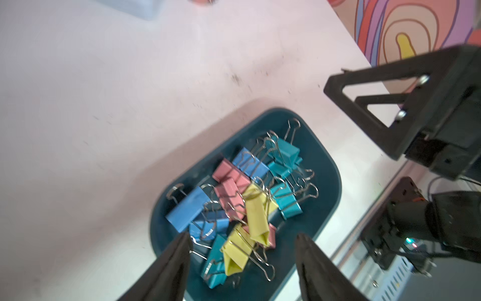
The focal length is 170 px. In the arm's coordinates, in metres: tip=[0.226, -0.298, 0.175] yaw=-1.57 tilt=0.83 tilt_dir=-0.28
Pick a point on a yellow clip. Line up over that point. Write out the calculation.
Yellow clip: at (239, 240)
Going straight down, the gripper lands at: (210, 222)
Offset right in the picture ≈ 0.040 m
Offset up in the picture ≈ -0.022 m
Picture right, in the arm's axes = (cos(yaw), sin(yaw)) = (cos(-1.57), sin(-1.57)) = (0.001, -1.000)
Picture up, in the arm's axes = (-sin(yaw), cos(yaw)) = (1.000, 0.001)
Move = offset right × picture right + offset up × picture up = 0.040 × (0.001, -1.000) + (-0.022) × (1.000, 0.001) = (-0.022, -0.040) m
Target = tip + move = (0.226, -0.298) + (-0.022, -0.040) = (0.204, -0.338) m
Length of the move = √((-0.022)² + (-0.040)²) = 0.046 m
Already lined up (within 0.02 m)? 0.046 ≥ 0.02, so no
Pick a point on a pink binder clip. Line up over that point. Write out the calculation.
Pink binder clip: at (226, 170)
Going straight down, the gripper lands at: (210, 222)
Offset right in the picture ≈ 0.020 m
Offset up in the picture ≈ 0.066 m
Picture right, in the arm's axes = (cos(yaw), sin(yaw)) = (cos(-1.57), sin(-1.57)) = (0.001, -1.000)
Picture up, in the arm's axes = (-sin(yaw), cos(yaw)) = (1.000, 0.001)
Move = offset right × picture right + offset up × picture up = 0.020 × (0.001, -1.000) + 0.066 × (1.000, 0.001) = (0.066, -0.020) m
Target = tip + move = (0.226, -0.298) + (0.066, -0.020) = (0.292, -0.318) m
Length of the move = √(0.066² + (-0.020)²) = 0.069 m
Already lined up (within 0.02 m)? 0.069 ≥ 0.02, so no
